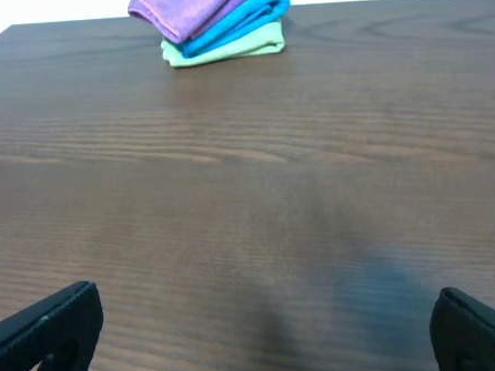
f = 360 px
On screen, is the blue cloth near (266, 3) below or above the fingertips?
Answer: Above.
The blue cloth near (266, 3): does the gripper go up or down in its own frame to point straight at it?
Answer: Up.
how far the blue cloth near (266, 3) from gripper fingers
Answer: Around 16.7in.
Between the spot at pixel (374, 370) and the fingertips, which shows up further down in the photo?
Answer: The spot at pixel (374, 370).
